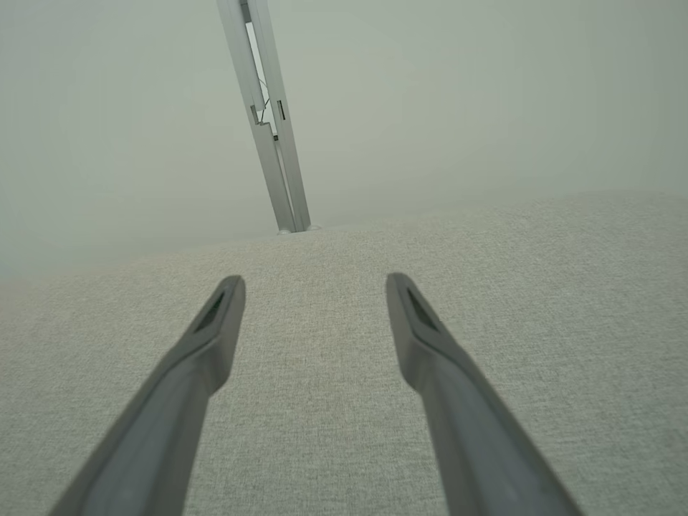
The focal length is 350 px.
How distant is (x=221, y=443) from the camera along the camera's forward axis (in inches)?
8.33

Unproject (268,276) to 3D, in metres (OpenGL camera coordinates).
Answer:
(-0.079, -0.020, -0.365)

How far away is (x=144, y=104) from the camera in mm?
648

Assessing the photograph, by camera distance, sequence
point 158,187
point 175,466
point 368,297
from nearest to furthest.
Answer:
point 175,466
point 368,297
point 158,187

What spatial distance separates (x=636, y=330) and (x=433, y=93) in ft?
1.723

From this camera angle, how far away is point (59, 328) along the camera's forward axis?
1.098 ft

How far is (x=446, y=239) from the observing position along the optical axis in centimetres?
39.1

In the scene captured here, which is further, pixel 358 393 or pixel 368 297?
pixel 368 297

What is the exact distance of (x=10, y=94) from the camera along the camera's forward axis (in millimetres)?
626

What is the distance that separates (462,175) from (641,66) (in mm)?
330

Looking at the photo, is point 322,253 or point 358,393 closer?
point 358,393

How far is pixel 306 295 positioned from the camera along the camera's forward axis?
328mm

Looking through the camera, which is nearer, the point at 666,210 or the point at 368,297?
the point at 368,297

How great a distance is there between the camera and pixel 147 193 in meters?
0.740

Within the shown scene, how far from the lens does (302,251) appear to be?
409 mm

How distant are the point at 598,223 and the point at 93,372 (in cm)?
50.3

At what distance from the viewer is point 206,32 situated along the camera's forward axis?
1.940ft

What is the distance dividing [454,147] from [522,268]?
43.4 centimetres

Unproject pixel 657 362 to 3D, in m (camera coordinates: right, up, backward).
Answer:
(0.193, -0.065, -0.234)

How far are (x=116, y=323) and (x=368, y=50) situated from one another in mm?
580

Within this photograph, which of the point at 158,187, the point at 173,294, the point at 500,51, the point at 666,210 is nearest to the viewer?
the point at 173,294

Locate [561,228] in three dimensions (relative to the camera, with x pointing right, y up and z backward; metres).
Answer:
(0.221, 0.030, -0.385)

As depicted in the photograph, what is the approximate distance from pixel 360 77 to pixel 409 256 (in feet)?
1.385
